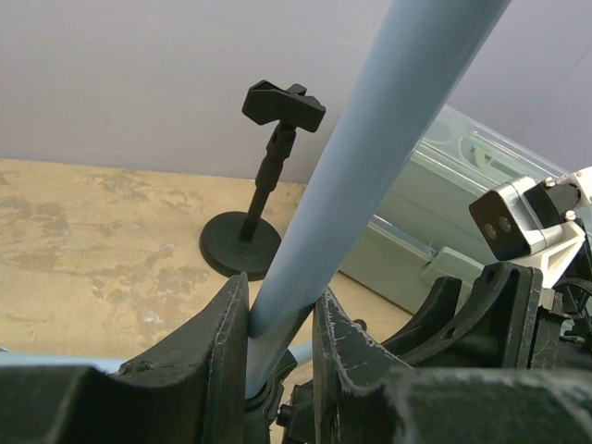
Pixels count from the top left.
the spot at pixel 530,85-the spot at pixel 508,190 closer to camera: the spot at pixel 508,190
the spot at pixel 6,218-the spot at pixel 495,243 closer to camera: the spot at pixel 495,243
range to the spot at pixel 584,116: 0.628m
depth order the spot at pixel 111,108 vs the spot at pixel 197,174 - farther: the spot at pixel 197,174
